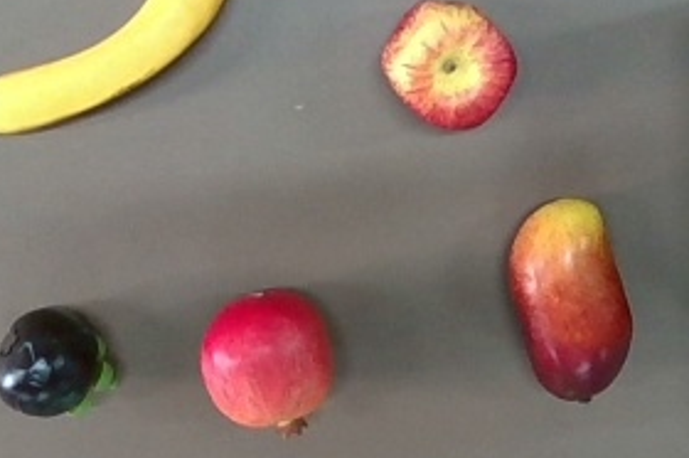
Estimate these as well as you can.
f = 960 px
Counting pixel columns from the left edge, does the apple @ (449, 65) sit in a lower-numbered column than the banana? no
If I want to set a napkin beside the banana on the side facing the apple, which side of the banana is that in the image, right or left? right
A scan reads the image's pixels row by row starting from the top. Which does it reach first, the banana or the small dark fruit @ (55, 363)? the banana
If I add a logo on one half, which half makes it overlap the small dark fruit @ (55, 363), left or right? left
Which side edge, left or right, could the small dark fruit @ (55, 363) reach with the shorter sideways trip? left
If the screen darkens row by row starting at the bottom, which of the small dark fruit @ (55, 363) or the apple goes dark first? the small dark fruit
